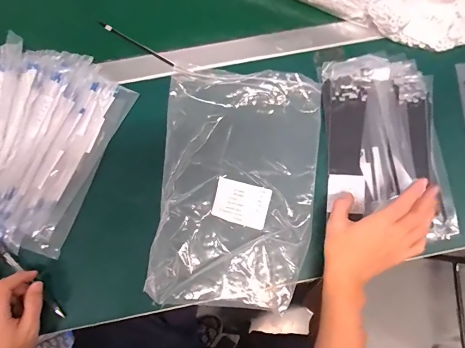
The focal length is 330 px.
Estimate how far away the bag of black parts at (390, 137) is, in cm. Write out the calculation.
Edges: (324, 63), (458, 233)
Actual size ≈ 31.6 cm
Size in pixels = sqrt((458 - 324)^2 + (233 - 63)^2) = 216 px
Distance = focal length * actual size / size in pixels = 330 * 31.6 / 216 = 48.3 cm
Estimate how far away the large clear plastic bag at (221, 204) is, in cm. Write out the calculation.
Edges: (244, 74), (222, 307)
Actual size ≈ 33.7 cm
Size in pixels = sqrt((244 - 222)^2 + (307 - 74)^2) = 234 px
Distance = focal length * actual size / size in pixels = 330 * 33.7 / 234 = 47.5 cm
